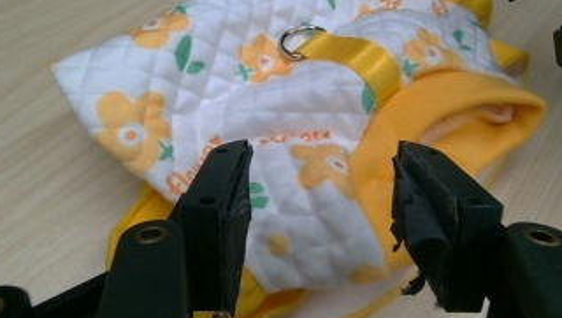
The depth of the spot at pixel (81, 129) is 17 cm.
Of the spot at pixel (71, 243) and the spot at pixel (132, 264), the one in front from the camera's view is the spot at pixel (132, 264).
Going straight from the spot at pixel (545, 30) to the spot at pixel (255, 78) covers 22 cm.
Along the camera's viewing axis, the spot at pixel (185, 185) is 13 cm out.
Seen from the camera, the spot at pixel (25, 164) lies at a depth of 16 cm.
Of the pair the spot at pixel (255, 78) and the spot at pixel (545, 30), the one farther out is the spot at pixel (545, 30).
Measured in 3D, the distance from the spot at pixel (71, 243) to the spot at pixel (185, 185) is 5 cm.
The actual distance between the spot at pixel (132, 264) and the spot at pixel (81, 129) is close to 13 cm.
